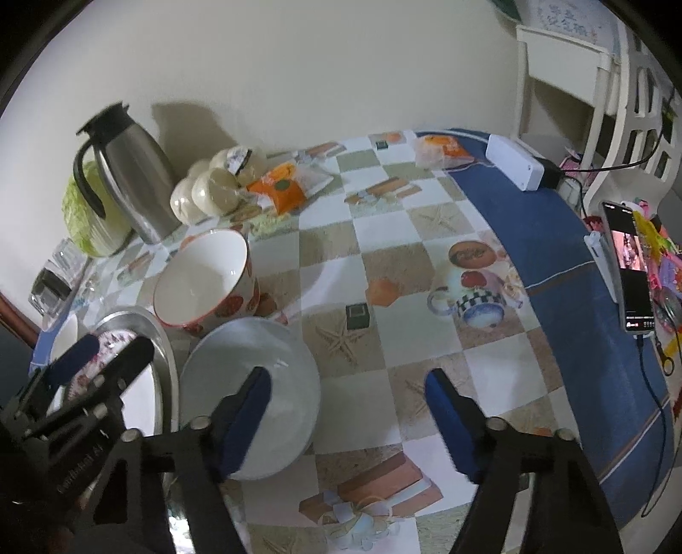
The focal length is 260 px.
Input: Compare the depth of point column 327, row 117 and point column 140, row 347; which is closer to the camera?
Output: Looking at point column 327, row 117 and point column 140, row 347, the camera sits closer to point column 140, row 347.
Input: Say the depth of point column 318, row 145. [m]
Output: The distance from the camera to point column 318, row 145 is 0.432 meters.
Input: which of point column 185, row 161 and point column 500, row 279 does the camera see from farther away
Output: Comparing point column 185, row 161 with point column 500, row 279, the object at greater depth is point column 185, row 161.
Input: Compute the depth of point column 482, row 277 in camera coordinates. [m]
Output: In this image, the depth of point column 482, row 277 is roughly 0.230 meters.
